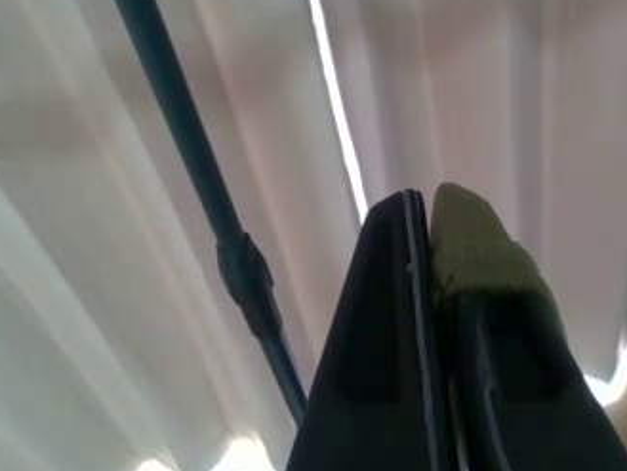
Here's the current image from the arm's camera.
point [555, 231] or point [222, 365] farther away:
point [222, 365]
point [515, 60] depth from viewpoint (inches):
25
distance from camera to point [307, 208] (inches):
30
point [626, 386]/point [416, 149] closer to camera:
point [416, 149]
point [523, 58] distance from lens (inches):
26
point [307, 208] to point [626, 386] straight line (inches):
28
point [515, 60] distance from point [222, 365] (inches):
24
distance point [555, 231] to point [416, 149] (inches):
10
